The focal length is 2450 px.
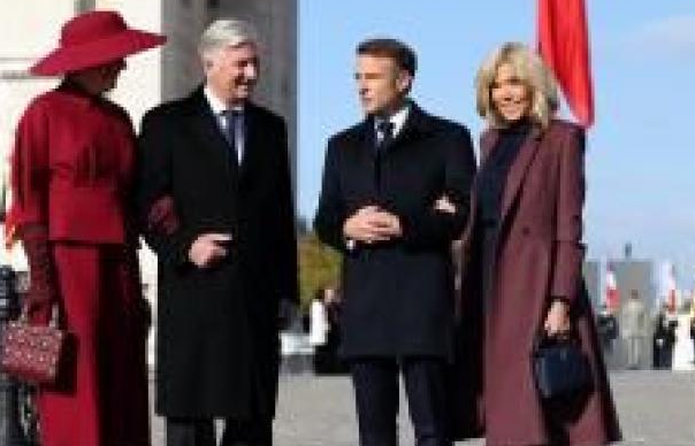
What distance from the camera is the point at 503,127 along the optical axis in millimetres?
9216

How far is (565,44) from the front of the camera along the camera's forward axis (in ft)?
67.8

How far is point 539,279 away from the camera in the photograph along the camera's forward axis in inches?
354

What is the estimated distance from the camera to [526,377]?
896 centimetres

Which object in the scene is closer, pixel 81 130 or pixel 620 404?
pixel 81 130

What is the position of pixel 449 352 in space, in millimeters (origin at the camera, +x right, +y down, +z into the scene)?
(378, 481, 9112)

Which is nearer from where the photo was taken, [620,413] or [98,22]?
[98,22]

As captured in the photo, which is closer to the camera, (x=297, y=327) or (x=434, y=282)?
(x=434, y=282)

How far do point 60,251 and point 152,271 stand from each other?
23169 mm

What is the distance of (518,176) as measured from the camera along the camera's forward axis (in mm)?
9076

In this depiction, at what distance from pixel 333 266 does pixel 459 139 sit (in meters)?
62.3

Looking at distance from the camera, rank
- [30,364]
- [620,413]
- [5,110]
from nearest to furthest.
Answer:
[30,364], [620,413], [5,110]

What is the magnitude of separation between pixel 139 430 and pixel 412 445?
7.63m

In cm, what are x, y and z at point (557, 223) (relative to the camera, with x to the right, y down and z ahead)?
(78, 0, 910)

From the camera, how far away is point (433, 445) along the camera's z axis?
909 centimetres

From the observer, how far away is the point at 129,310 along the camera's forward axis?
29.1 ft

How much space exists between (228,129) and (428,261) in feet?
2.99

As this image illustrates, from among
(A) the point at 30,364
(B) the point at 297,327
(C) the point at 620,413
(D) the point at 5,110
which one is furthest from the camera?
(B) the point at 297,327

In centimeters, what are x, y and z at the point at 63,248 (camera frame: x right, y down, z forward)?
(-101, 9, 873)

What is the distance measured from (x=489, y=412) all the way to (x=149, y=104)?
78.5 ft

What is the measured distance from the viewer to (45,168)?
8781mm

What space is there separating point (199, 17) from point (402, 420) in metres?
17.1

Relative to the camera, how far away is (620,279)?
174ft
